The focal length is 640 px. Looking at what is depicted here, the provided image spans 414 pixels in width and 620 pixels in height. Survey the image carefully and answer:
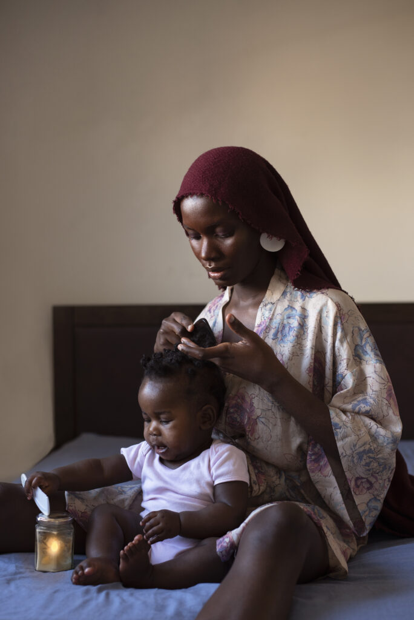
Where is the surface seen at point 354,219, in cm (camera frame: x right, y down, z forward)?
(63, -39, 273)

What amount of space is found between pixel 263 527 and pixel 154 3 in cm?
244

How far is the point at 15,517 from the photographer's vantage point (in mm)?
1364

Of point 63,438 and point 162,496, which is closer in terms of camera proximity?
point 162,496

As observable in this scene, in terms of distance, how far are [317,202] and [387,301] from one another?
1.70 ft

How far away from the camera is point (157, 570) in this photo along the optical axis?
118cm

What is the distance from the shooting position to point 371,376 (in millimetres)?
1375

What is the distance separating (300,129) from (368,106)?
298mm

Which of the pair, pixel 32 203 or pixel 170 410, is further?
pixel 32 203

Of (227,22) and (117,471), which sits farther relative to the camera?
(227,22)

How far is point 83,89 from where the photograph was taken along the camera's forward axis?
2.81m

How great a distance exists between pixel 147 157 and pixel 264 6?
0.81 meters

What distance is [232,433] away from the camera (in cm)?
146

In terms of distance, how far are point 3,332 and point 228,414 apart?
166cm

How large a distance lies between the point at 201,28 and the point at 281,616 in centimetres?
245

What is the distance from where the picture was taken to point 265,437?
4.54 feet

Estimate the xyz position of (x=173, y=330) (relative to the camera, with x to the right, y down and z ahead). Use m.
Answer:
(-0.08, 0.05, 1.53)

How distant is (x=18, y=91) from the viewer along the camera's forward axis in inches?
111

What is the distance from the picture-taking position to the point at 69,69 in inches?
110

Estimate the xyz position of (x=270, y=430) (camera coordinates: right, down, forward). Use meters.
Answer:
(0.14, 0.26, 1.38)

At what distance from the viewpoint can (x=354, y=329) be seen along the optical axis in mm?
1430
